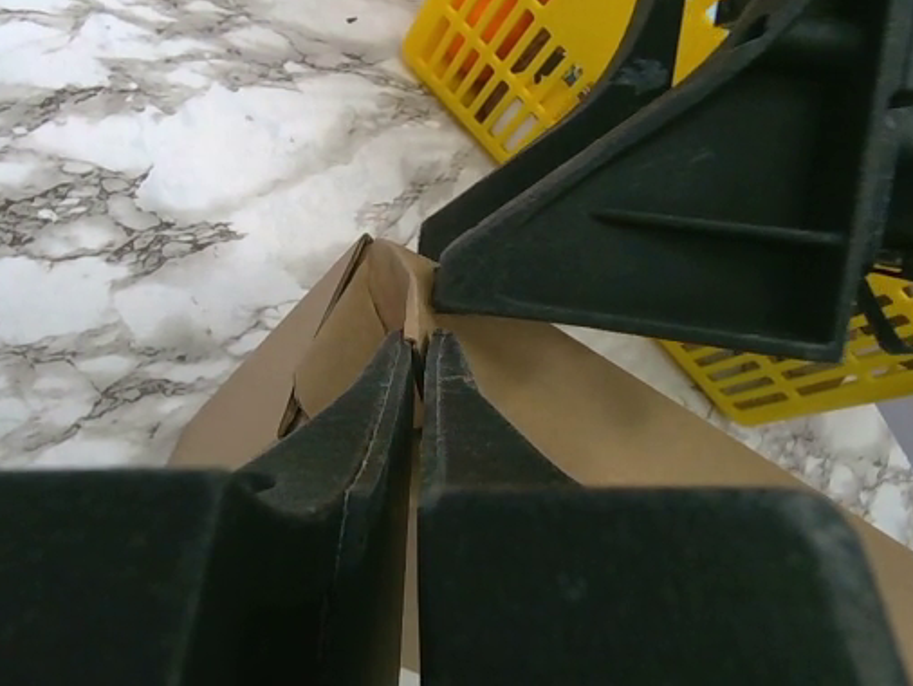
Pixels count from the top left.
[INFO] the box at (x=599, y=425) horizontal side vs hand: right
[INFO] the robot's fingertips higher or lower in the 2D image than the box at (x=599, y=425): higher
